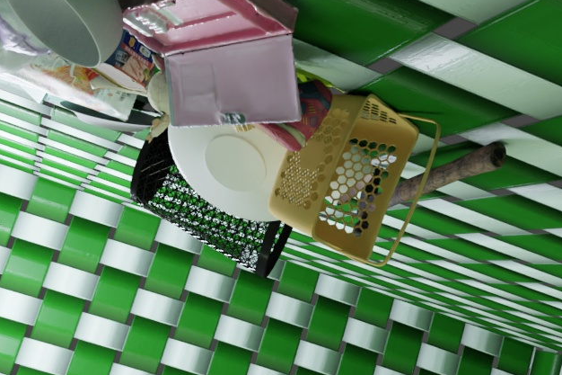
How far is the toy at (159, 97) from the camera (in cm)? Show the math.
Edge pixels: (155, 55), (155, 137)
Actual size ≈ 10.0 cm
Size in pixels = 137 - 55 = 82 px
Focal length ≈ 820 px
Distance = focal length × actual size / size in pixels = 820 × 10.0 / 82 = 100.0 cm
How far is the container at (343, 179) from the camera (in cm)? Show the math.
Edge pixels: (381, 100), (320, 244)
Actual size ≈ 18.6 cm
Size in pixels = √((381 - 320)² + (244 - 100)²) = 156 px
Distance = focal length × actual size / size in pixels = 820 × 18.6 / 156 = 97.8 cm
